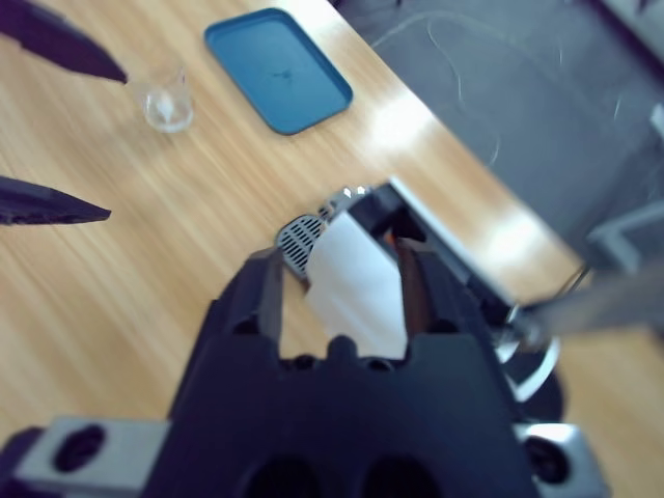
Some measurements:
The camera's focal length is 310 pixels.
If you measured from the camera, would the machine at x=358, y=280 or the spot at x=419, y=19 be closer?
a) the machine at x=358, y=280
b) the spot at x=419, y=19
a) the machine at x=358, y=280

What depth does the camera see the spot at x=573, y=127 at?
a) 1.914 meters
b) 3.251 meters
a) 1.914 meters

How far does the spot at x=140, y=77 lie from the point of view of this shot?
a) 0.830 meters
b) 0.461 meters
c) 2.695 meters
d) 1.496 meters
b) 0.461 meters

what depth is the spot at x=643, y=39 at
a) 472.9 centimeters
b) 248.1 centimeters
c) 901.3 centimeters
b) 248.1 centimeters

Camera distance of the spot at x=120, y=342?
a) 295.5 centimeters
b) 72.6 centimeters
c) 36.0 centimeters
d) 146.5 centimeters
c) 36.0 centimeters

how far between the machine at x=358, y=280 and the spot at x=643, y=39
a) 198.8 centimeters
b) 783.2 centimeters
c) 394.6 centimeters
c) 394.6 centimeters

